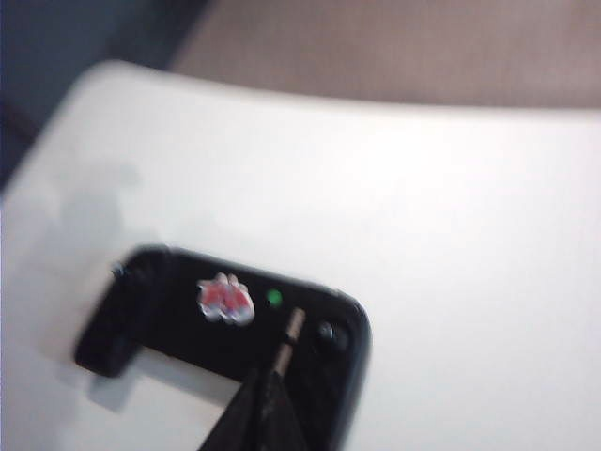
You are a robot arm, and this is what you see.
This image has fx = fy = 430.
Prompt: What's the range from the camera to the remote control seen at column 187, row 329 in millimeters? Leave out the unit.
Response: 323

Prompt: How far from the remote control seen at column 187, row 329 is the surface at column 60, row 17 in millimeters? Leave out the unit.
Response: 1453

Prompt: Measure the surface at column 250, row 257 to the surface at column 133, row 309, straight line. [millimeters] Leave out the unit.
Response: 100

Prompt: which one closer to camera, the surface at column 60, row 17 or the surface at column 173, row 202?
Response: surface at column 173, row 202

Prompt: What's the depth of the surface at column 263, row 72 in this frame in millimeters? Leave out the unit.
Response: 1359

